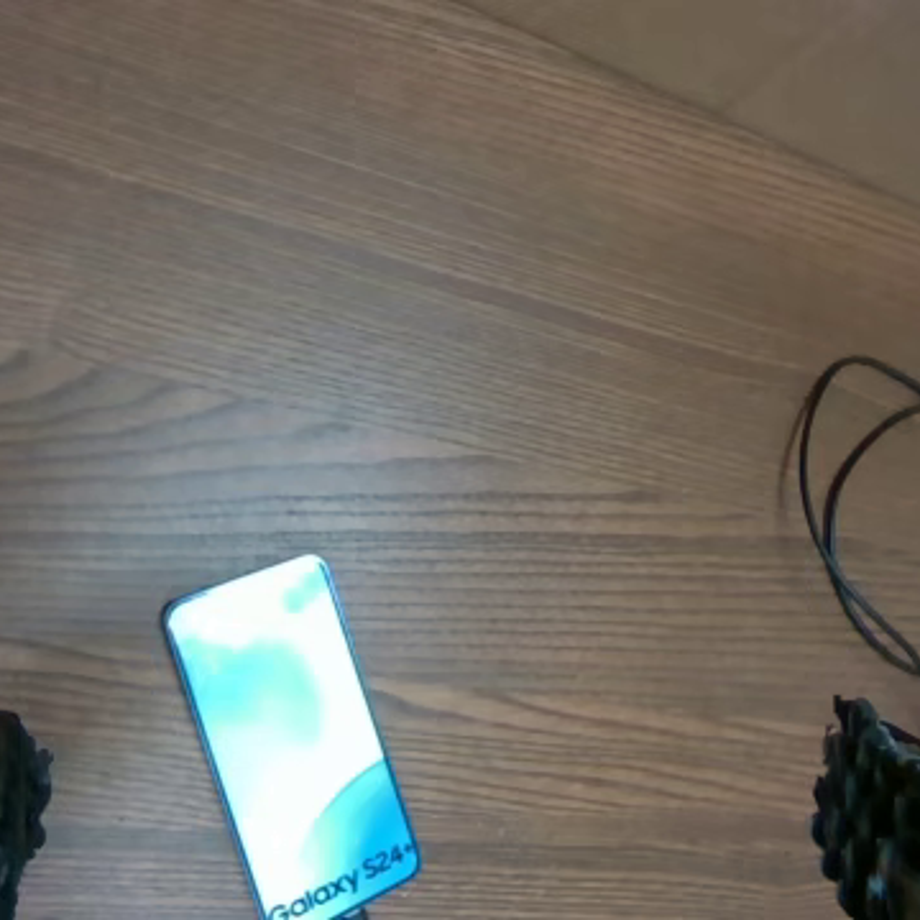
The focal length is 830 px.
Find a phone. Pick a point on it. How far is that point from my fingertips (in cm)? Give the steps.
Where the fingertips would meet: at (431, 755), depth ≈ 9.5 cm
Phone: at (259, 637), depth ≈ 37.2 cm
Ahead = object depth − fingertip depth = 37.2 − 9.5 = 27.7 cm
Right of the fingertips ≈ -8.0 cm
Down from the fingertips ≈ 4.5 cm
Total distance = √(ahead² + right² + down²) = √(27.7² + (-8.0)² + 4.5²) = 29.2 cm
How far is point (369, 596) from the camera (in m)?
0.404
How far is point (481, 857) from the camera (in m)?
0.408
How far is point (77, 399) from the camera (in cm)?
36.4
